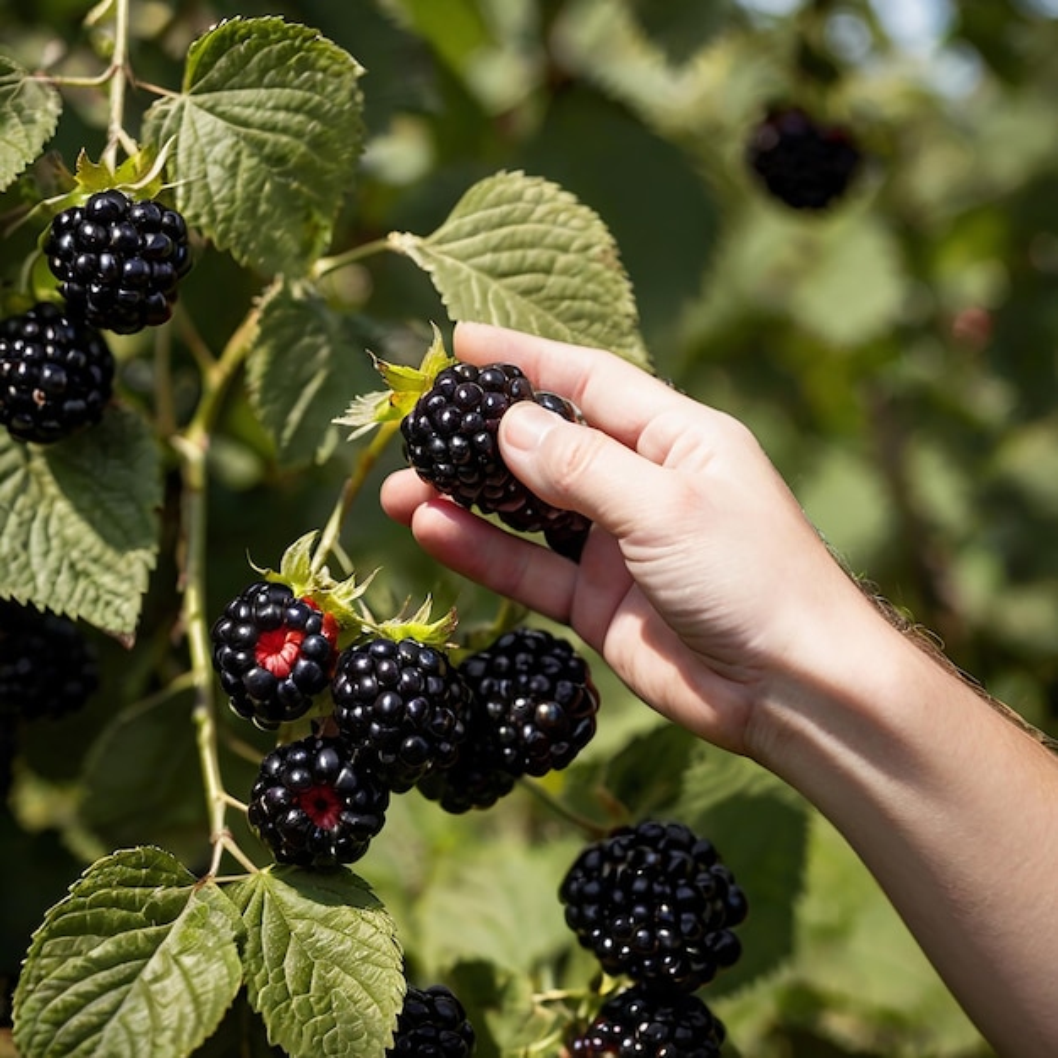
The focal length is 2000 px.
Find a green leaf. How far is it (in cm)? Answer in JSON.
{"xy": [531, 264], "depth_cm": 62.6}
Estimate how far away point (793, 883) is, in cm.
68.6
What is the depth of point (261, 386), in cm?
62.0
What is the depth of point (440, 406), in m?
0.563
